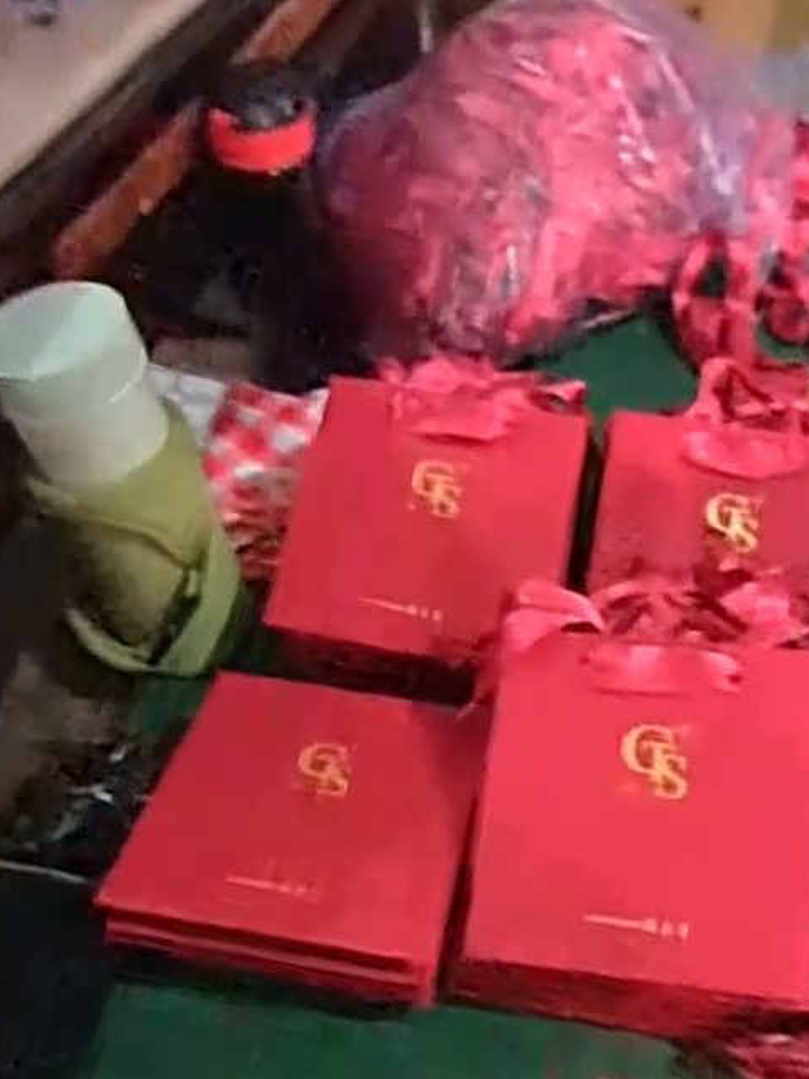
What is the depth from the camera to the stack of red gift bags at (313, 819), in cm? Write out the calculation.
Edges: (95, 894), (439, 968)
Real size parallel to the image plane ≈ 15.8 cm
Size in the image = √((439 − 95)² + (968 − 894)²) = 352 px
Focal length ≈ 1160 px
Depth = focal length × real size ÷ size in the image = 1160 × 15.8 ÷ 352 = 52.1 cm
